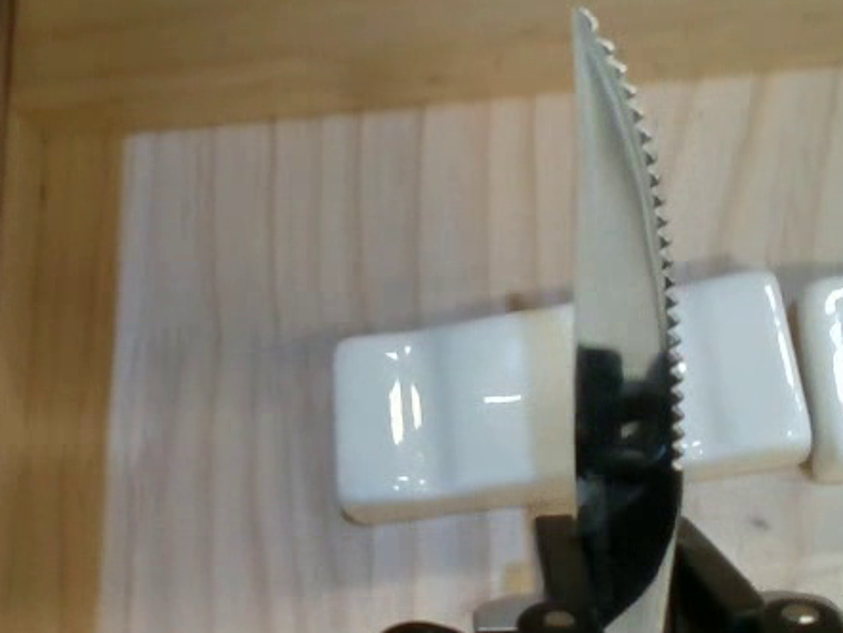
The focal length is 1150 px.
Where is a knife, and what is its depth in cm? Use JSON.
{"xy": [628, 365], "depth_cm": 15.9}
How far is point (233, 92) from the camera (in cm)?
30.6
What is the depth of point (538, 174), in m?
0.308
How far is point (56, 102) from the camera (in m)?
0.306
